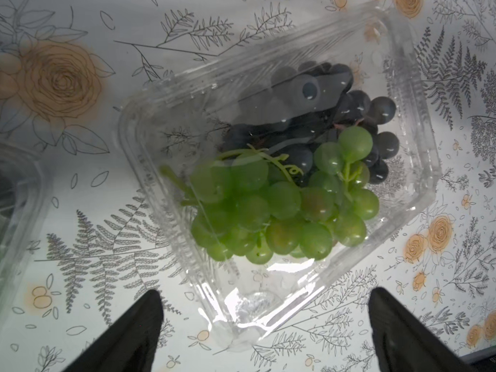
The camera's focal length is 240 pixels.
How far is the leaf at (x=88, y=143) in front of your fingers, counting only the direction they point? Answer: 7.7 cm more.
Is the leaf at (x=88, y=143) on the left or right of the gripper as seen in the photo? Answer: The leaf at (x=88, y=143)? left.
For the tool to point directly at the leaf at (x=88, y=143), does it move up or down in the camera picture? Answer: Go up to aim at the leaf at (x=88, y=143).
